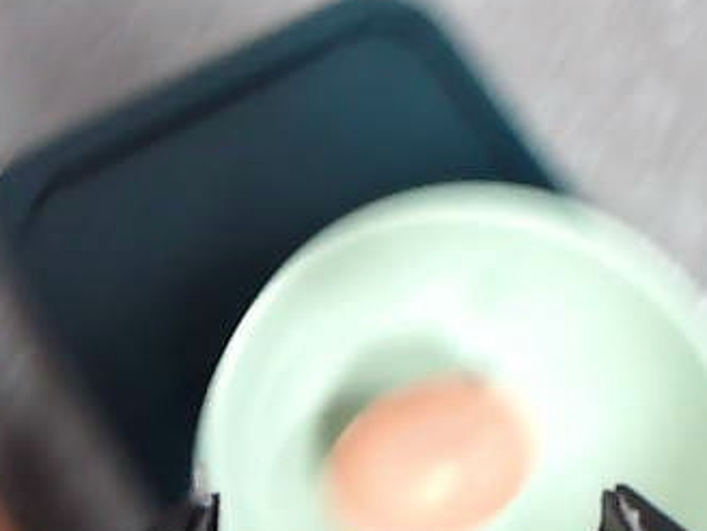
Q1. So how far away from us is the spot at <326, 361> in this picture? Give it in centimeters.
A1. Roughly 27.8 cm from the viewpoint.

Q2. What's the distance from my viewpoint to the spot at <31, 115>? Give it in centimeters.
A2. About 32.3 cm from the camera.

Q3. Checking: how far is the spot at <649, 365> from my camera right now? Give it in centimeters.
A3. Estimated at 26.9 cm.

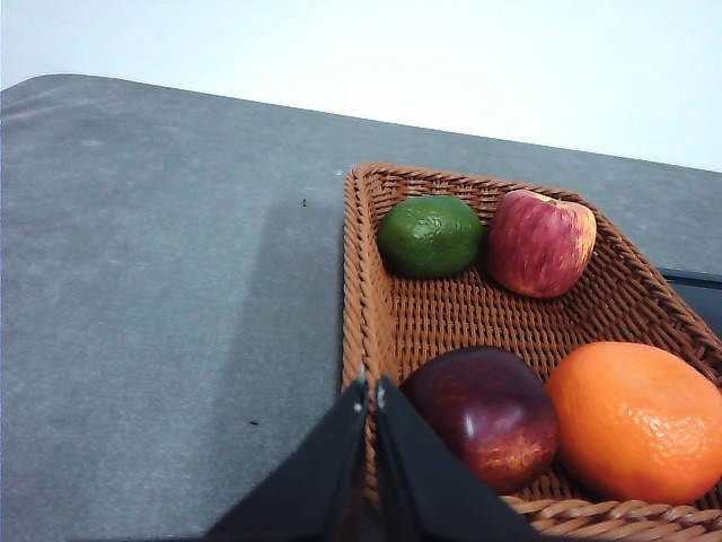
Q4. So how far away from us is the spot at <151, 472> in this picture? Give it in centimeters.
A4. Roughly 22.5 cm from the viewpoint.

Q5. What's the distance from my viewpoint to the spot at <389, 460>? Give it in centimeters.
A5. About 9.2 cm from the camera.

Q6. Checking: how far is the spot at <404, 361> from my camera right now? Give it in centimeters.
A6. Estimated at 29.3 cm.

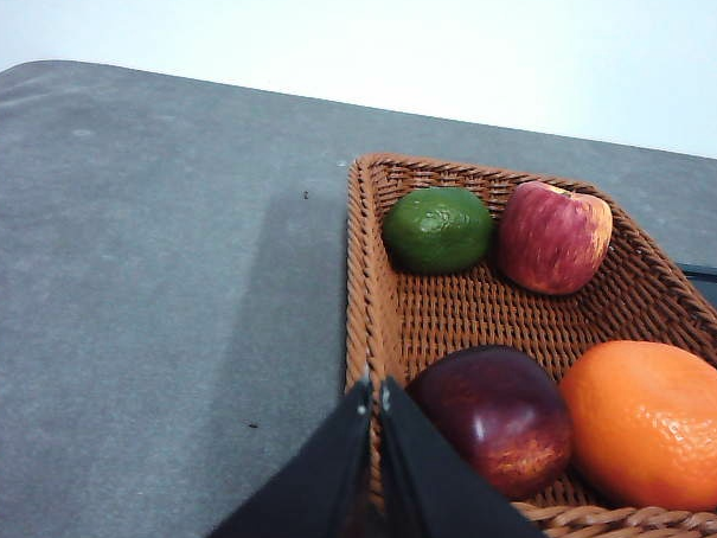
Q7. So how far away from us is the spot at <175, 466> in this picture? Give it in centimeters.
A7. Roughly 23.6 cm from the viewpoint.

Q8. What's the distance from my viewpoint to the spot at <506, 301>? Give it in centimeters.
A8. About 35.7 cm from the camera.

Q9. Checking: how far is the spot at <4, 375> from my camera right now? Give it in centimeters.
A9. Estimated at 26.4 cm.

